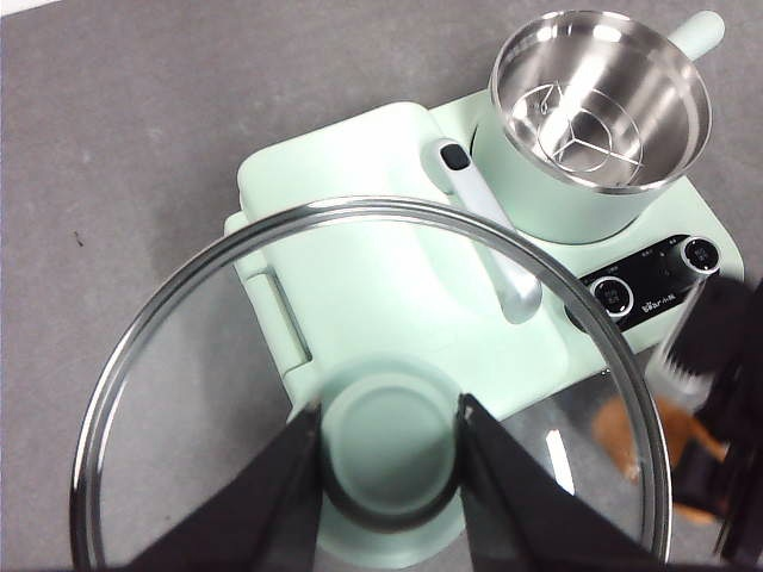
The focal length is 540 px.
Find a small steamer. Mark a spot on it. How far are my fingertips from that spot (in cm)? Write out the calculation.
Where the fingertips would meet: at (394, 416), depth ≈ 12.3 cm
Small steamer: at (596, 119), depth ≈ 44.3 cm
Forward = object depth − fingertip depth = 44.3 − 12.3 = 32.0 cm
Right of the fingertips ≈ 16.7 cm
Down from the fingertips ≈ -16.6 cm
Straight-line distance = √(forward² + right² + down²) = √(32.0² + 16.7² + (-16.6)²) = 39.7 cm
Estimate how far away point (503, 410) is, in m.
0.359
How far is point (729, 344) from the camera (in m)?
0.278
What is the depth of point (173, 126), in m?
0.518
